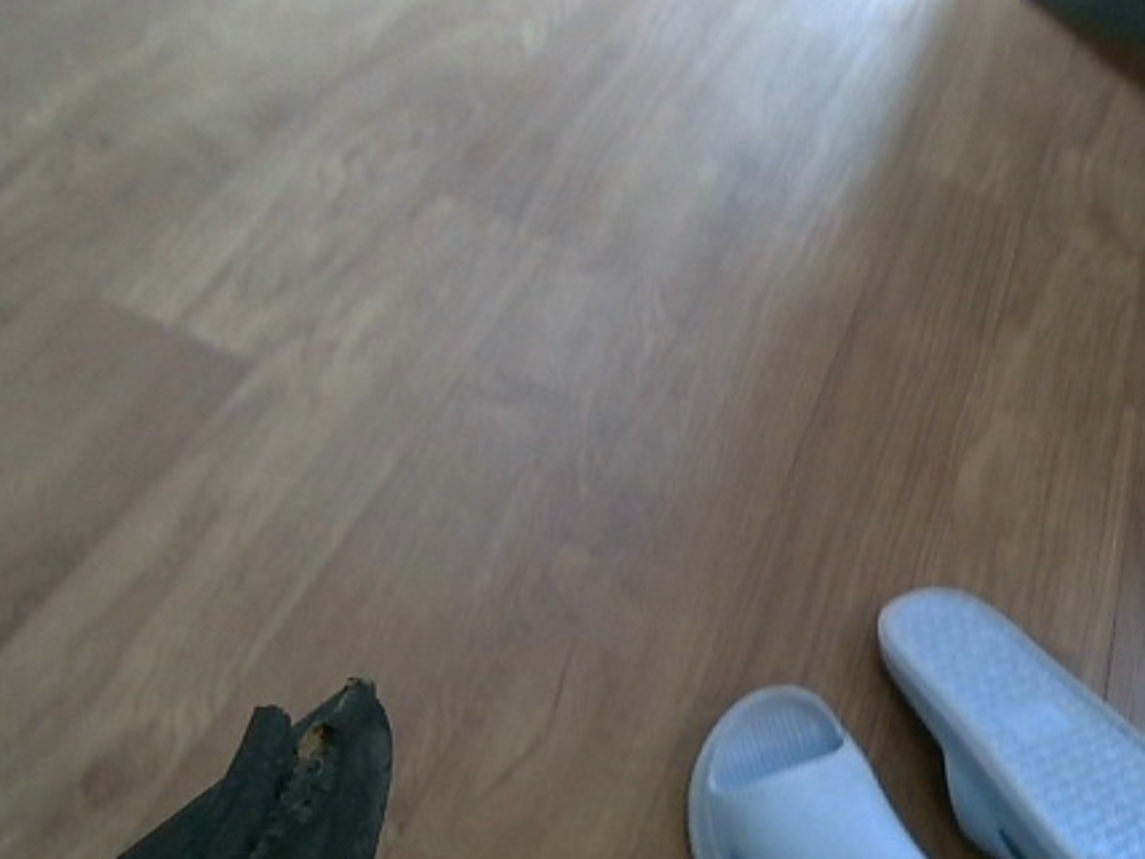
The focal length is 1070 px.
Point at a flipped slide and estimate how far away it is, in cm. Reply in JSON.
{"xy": [1058, 777], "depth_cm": 50.2}
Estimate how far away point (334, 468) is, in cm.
60.0
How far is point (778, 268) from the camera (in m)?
0.781
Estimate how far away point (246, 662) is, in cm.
52.4
